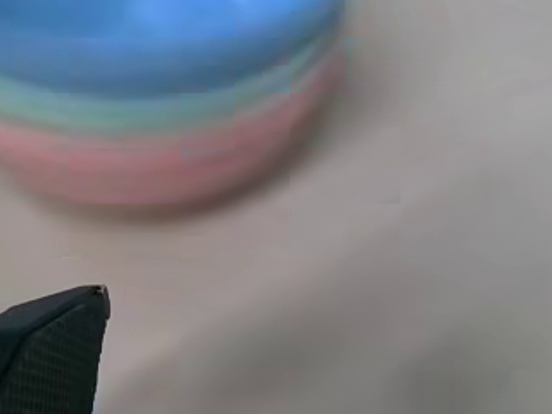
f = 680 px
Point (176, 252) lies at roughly 223 mm from the camera.
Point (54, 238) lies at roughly 217 mm from the camera.
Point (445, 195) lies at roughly 254 mm from the camera.
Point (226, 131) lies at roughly 186 mm from the camera.
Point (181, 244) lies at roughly 225 mm from the camera.
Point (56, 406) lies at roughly 81 mm from the camera.
